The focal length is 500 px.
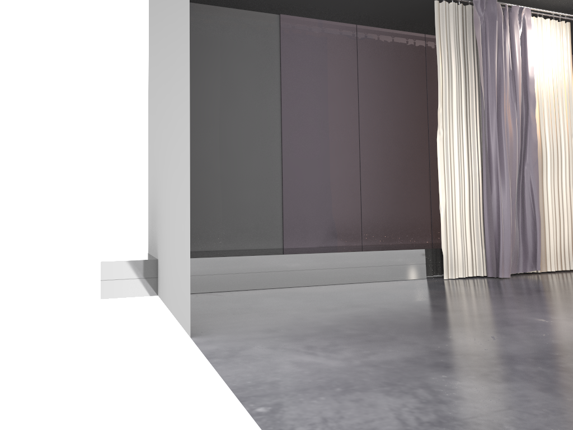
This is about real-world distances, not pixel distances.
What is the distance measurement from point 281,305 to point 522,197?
125 inches

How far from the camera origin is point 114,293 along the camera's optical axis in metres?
3.98

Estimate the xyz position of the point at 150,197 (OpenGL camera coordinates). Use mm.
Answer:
(-1316, -72, -4807)

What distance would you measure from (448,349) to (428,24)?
15.9 feet

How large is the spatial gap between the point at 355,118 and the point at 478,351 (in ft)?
13.5

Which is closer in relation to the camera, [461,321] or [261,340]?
[261,340]

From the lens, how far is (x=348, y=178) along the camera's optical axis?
19.4 feet

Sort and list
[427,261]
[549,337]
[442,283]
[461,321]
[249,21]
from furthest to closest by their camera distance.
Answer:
[249,21] > [427,261] > [442,283] > [461,321] > [549,337]

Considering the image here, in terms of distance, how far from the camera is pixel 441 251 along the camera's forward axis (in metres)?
5.10

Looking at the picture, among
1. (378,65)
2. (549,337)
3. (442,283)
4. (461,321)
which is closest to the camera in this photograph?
(549,337)

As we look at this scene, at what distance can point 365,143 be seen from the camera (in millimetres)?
6019

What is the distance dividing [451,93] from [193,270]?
3111mm

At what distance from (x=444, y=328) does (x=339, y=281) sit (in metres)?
2.01

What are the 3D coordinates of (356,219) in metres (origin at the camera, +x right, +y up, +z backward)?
(0.84, -0.35, -5.91)

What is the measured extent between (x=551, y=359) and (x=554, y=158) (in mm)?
4070

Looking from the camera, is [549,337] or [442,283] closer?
[549,337]

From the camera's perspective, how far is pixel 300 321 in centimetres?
294

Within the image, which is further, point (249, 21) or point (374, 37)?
point (374, 37)

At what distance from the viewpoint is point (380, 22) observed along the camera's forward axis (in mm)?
6021

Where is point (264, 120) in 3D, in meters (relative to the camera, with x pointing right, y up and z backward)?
(-0.25, 0.80, -5.61)

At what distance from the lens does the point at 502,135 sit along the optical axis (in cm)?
505

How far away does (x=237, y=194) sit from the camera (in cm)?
545

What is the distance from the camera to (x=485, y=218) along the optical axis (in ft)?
16.4
